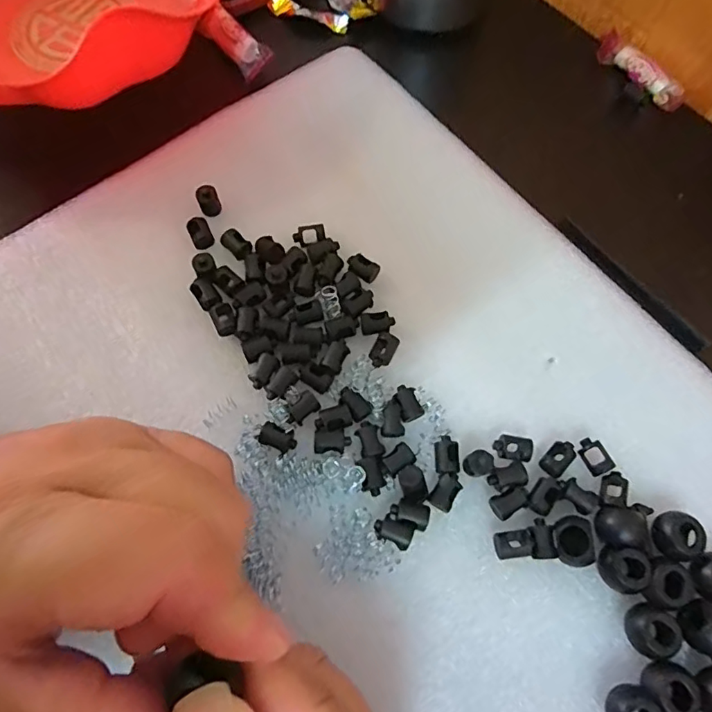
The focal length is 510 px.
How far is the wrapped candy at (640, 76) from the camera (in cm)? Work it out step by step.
Edges: (600, 41), (681, 104)
Actual size ≈ 5.8 cm
Apparent size = √((681 − 600)² + (104 − 41)²) = 103 px
Distance = focal length × actual size / apparent size = 510 × 5.8 / 103 = 28.7 cm
